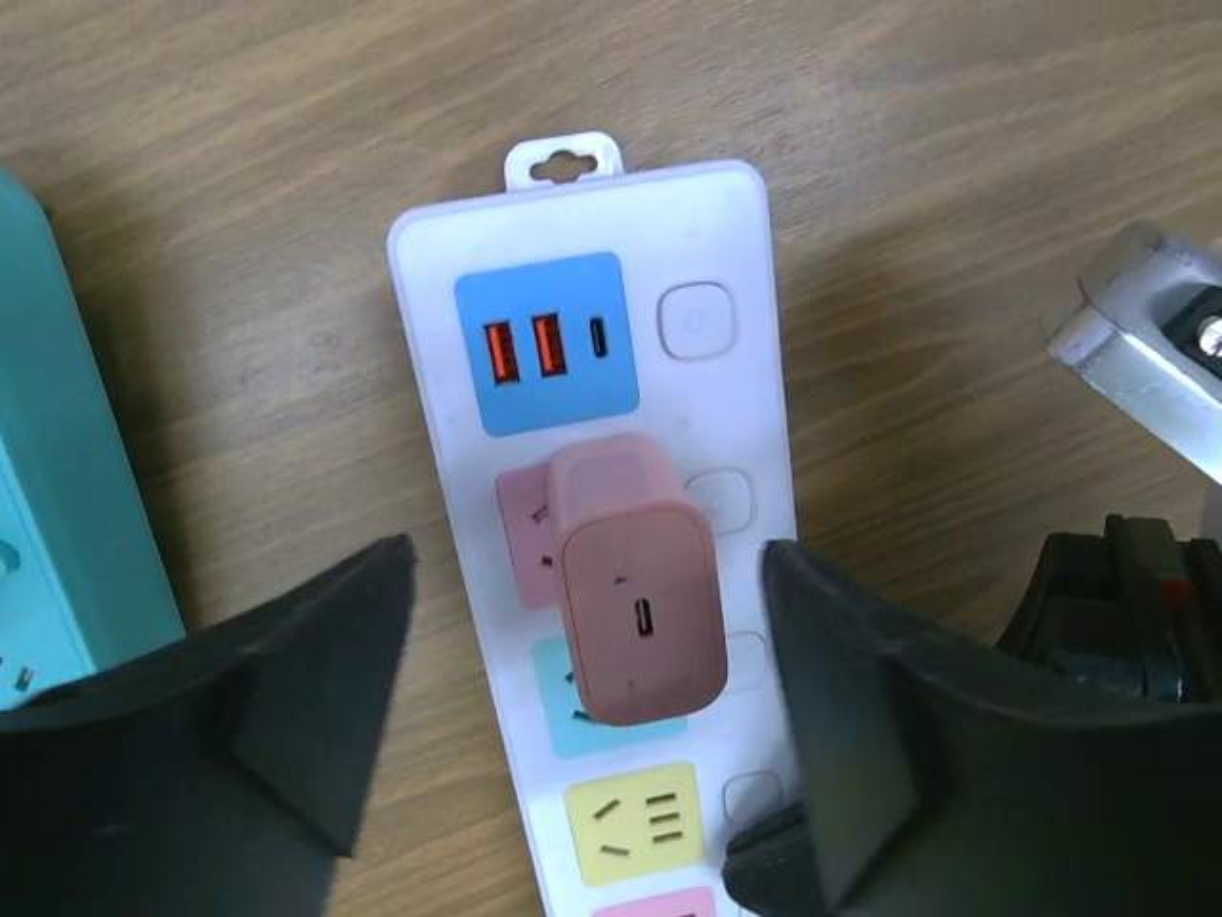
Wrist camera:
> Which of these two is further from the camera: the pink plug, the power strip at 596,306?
The more distant is the power strip.
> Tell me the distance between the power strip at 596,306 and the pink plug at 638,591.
I get 6.1 centimeters.
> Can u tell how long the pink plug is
Best guess, 5.6 centimeters.
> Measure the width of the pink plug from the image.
2.6 centimeters, roughly.
